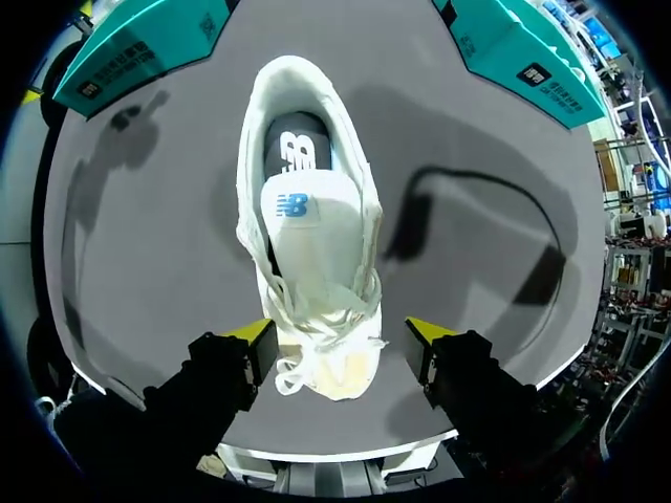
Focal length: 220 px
Q1. What would you say the width of the shoe tongue is?
A1. about 51 mm

